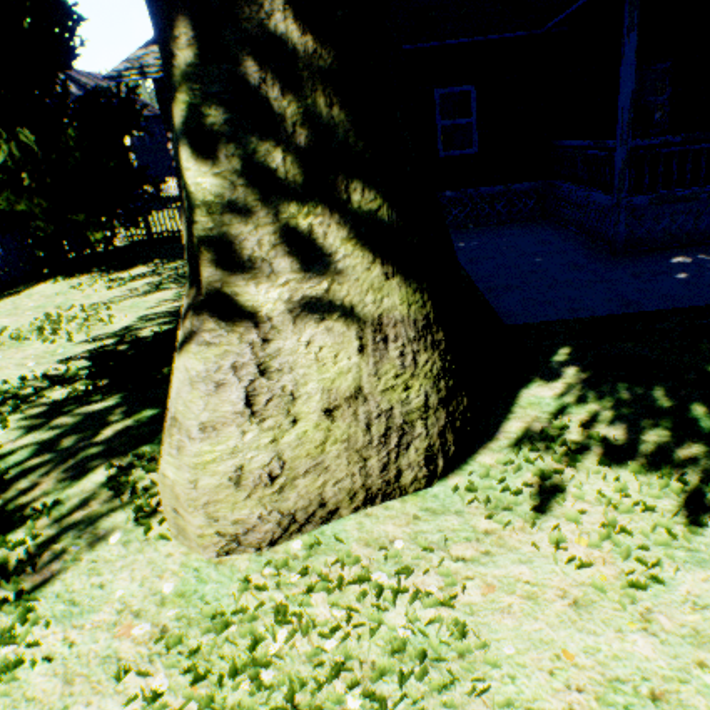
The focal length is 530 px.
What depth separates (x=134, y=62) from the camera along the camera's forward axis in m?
14.1

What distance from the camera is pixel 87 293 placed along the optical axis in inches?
520

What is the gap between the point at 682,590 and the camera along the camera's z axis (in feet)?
9.42

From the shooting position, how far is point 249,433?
12.1 ft

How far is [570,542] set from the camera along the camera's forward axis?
3.37 meters

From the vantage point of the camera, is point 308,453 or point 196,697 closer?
point 196,697

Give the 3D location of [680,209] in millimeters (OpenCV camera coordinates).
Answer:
(6270, -2774, 9867)

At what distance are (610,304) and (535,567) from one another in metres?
5.52

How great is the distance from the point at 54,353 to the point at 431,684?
8.37 m

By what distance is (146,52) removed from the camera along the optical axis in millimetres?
14828

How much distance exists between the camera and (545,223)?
1451 centimetres

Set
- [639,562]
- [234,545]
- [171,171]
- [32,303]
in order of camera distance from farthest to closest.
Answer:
1. [171,171]
2. [32,303]
3. [234,545]
4. [639,562]

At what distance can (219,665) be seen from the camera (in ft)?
9.72

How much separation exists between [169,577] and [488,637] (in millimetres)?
2179

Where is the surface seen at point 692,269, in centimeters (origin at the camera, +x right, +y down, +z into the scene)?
(577, -144, 869)

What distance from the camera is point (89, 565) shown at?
13.0 ft

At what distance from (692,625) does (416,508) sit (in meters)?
1.90

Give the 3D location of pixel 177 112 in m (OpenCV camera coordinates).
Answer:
(-1.10, -1.52, 3.59)

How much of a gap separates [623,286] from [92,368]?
8.19 meters

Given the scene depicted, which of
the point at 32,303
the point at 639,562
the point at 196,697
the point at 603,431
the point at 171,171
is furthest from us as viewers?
the point at 171,171

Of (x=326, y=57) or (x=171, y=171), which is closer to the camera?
(x=326, y=57)

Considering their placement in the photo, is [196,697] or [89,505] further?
[89,505]

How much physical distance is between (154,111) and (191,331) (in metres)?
63.6
